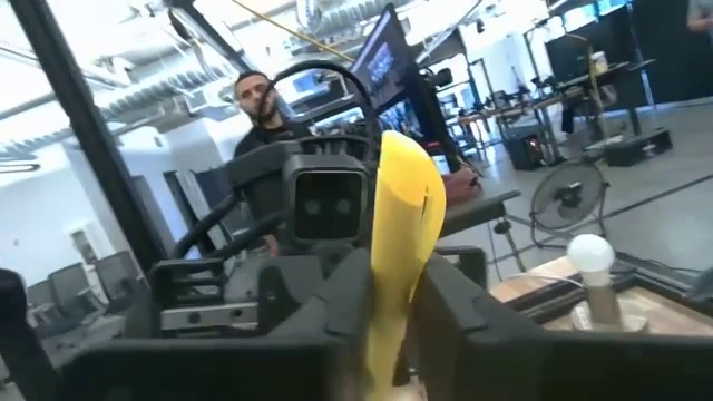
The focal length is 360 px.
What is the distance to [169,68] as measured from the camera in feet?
13.535

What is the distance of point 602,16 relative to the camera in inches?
159.89

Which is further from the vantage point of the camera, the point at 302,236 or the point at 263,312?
the point at 302,236

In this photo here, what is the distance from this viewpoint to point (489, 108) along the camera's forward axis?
16.303 ft

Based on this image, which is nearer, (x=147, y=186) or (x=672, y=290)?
(x=672, y=290)

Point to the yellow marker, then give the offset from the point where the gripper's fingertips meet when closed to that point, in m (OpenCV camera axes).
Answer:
[403, 223], offset (0.001, -0.014, -0.024)

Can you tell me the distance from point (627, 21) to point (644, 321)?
482.6 centimetres

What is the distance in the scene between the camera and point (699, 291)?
1.686 ft

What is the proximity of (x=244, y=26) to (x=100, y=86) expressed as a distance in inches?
67.56

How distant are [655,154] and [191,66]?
5115 mm

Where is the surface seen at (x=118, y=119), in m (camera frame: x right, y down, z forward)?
(-2.986, -1.054, 4.554)

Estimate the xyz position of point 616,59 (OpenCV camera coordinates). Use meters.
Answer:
(2.970, -1.614, 4.030)

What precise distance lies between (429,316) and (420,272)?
0.011 m

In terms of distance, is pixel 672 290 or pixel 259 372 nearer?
pixel 259 372

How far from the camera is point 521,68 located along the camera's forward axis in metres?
4.757

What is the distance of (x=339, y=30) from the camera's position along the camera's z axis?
180.73 inches

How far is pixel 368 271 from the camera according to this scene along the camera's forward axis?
0.299ft

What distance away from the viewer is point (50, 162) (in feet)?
14.285
